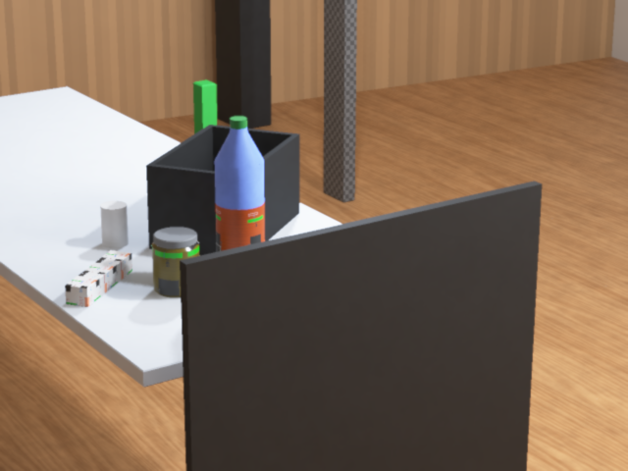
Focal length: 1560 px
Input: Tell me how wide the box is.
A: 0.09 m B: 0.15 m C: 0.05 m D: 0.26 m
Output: C
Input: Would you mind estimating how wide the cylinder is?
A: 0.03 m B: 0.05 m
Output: B
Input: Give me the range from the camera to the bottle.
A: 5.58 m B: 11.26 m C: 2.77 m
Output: C
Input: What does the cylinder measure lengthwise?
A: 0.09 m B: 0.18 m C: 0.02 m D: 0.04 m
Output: A
